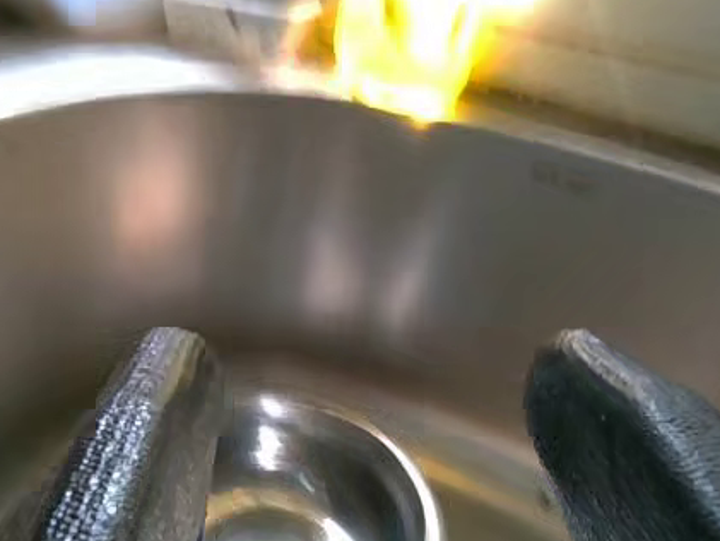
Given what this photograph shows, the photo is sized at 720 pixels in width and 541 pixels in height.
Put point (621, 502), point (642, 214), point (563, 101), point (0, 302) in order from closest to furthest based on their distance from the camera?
point (621, 502)
point (0, 302)
point (642, 214)
point (563, 101)

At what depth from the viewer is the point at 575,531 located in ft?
0.290

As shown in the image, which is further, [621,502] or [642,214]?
[642,214]

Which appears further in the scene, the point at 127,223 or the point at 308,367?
the point at 308,367

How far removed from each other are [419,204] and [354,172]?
0.039 meters

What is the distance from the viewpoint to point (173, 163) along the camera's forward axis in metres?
0.347

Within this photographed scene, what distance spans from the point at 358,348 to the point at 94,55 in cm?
21.7

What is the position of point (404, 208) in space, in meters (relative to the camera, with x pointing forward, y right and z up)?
(0.384, 0.024, 0.034)

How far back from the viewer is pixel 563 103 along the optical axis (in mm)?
395

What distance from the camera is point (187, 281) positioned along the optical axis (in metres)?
0.378

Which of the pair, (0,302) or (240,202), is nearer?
(0,302)

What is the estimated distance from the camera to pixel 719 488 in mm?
64

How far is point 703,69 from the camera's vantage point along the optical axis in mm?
364

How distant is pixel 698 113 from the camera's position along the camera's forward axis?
1.219ft

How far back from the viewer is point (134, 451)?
6.5 centimetres

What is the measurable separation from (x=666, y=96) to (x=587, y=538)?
1.122 ft

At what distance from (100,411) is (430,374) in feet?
1.167

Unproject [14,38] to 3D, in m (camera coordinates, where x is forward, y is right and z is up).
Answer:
(0.353, -0.180, 0.121)

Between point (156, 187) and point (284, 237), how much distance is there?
0.078m

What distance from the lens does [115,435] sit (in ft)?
0.218

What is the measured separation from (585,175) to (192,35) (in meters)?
0.219

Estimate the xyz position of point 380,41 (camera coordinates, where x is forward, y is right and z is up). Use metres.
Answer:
(0.359, 0.010, 0.116)

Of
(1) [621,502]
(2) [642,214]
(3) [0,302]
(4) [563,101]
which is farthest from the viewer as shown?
(4) [563,101]
